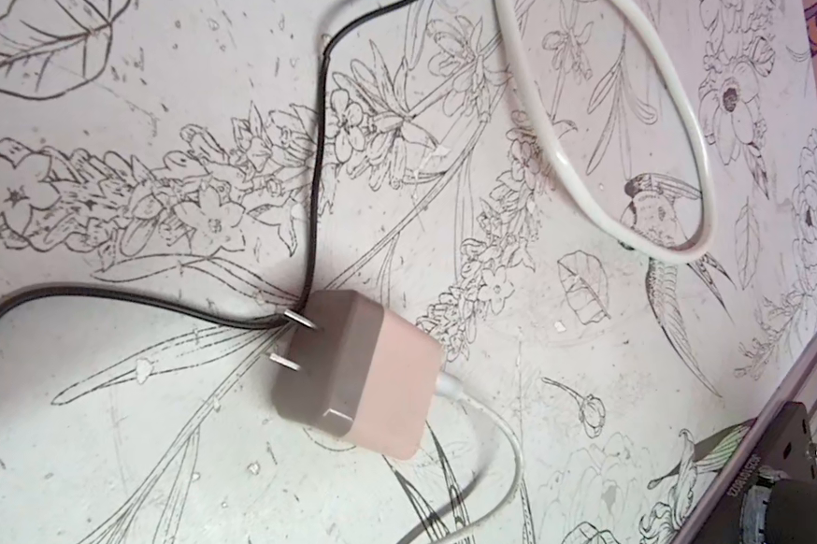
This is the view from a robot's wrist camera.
Planning a pinch grasp on the pink charger: how wide is it? In inches, please.
=> ~2.0 inches.
Give me the depth of the pink charger. In inches, please.
=> ~7.5 inches.
